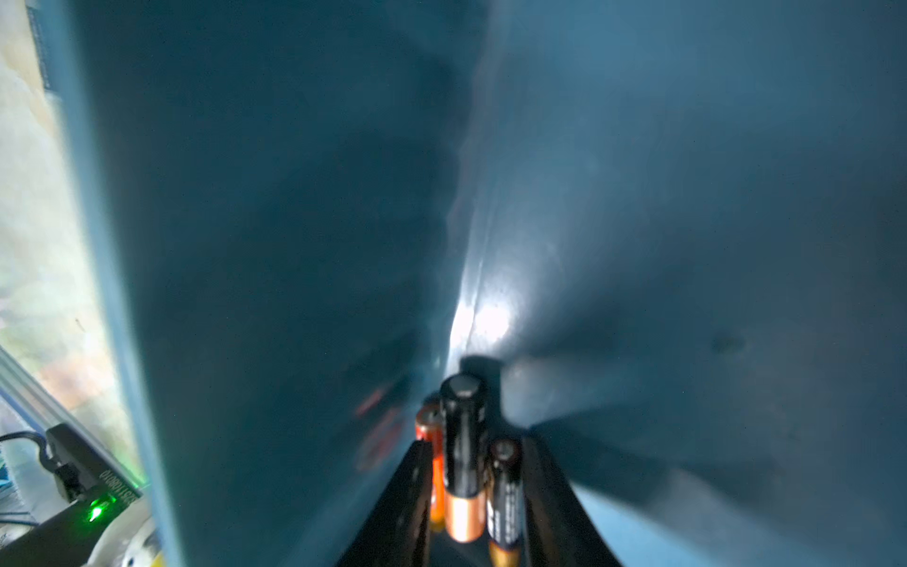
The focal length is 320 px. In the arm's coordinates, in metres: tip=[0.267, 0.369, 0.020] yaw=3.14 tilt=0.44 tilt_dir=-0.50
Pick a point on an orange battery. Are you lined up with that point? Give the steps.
Orange battery: pixel (430, 428)
Where the gripper would land: (477, 463)
Gap right in the image ~ -0.015 m
Gap up in the image ~ 0.007 m
Image right, in the arm's axes = (cos(yaw), sin(yaw)) = (cos(3.14), sin(3.14)) = (-1.000, 0.002)
Image up, in the arm's axes = (-sin(yaw), cos(yaw)) = (-0.002, -1.000)
Move = gap right * image right + gap up * image up = -0.015 * (-1.000, 0.002) + 0.007 * (-0.002, -1.000) = (0.015, -0.007) m
Target = tip + move = (0.267, 0.369) + (0.015, -0.007) = (0.282, 0.362) m
Length of the move = sqrt(0.015**2 + (-0.007)**2) = 0.017 m
Lined up (within 0.02 m)? 0.017 < 0.02, so yes
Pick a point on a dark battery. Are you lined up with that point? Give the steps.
Dark battery: pixel (464, 392)
Where the gripper would land: (477, 463)
Gap right in the image ~ -0.004 m
Gap up in the image ~ 0.021 m
Image right, in the arm's axes = (cos(yaw), sin(yaw)) = (cos(3.14), sin(3.14)) = (-1.000, 0.002)
Image up, in the arm's axes = (-sin(yaw), cos(yaw)) = (-0.002, -1.000)
Move = gap right * image right + gap up * image up = -0.004 * (-1.000, 0.002) + 0.021 * (-0.002, -1.000) = (0.004, -0.021) m
Target = tip + move = (0.267, 0.369) + (0.004, -0.021) = (0.271, 0.348) m
Length of the move = sqrt(0.004**2 + (-0.021)**2) = 0.021 m
Lined up (within 0.02 m)? 0.021 >= 0.02, so no
